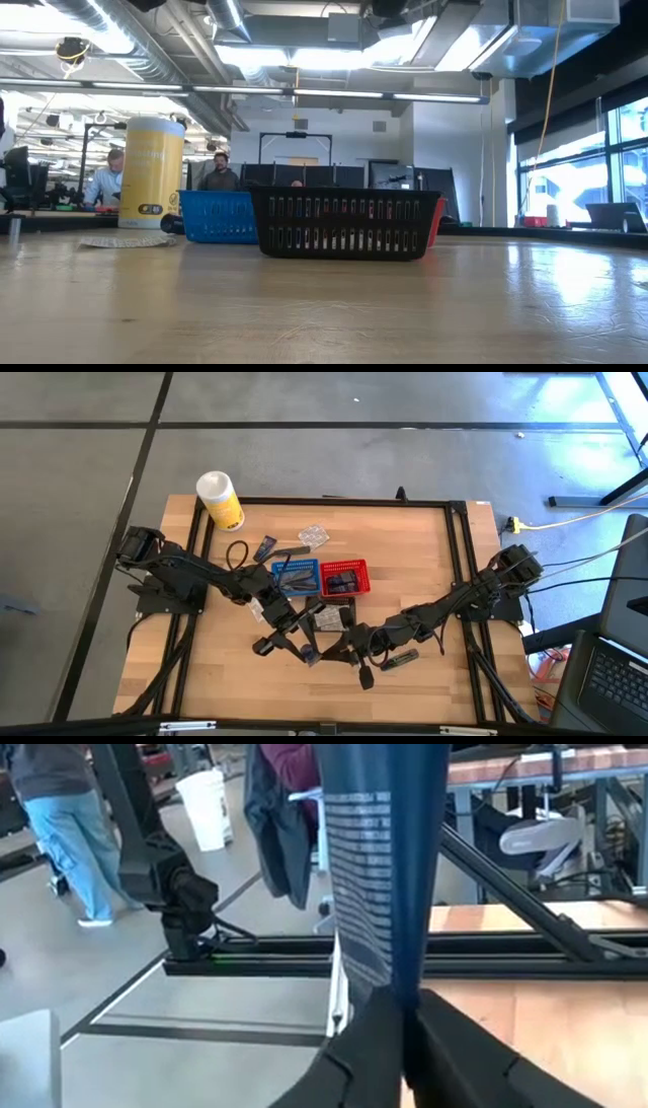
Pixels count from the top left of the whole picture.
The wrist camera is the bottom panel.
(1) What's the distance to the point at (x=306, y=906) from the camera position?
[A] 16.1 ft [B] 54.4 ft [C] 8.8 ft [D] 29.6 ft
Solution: [C] 8.8 ft
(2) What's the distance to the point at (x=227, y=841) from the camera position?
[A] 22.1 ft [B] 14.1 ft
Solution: [B] 14.1 ft
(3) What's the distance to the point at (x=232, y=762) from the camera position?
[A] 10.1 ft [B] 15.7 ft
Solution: [B] 15.7 ft
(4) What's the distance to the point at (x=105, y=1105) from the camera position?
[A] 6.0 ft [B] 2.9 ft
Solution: [A] 6.0 ft
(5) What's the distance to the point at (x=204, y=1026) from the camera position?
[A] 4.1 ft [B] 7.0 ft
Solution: [B] 7.0 ft
